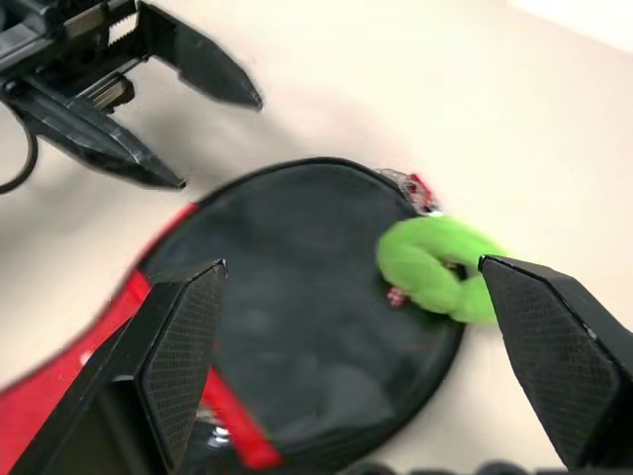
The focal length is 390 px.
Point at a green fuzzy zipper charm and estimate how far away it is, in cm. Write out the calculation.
Pixel: (418, 251)
Endpoints: (427, 309), (458, 222)
Size in the image = sqrt((458 - 427)**2 + (309 - 222)**2) = 92 px
Actual size ~ 5.3 cm
Distance from the camera = focal length * actual size / size in the image = 390 * 5.3 / 92 = 22.5 cm
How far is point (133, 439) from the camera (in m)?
0.061
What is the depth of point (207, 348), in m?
0.087
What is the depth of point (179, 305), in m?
0.074
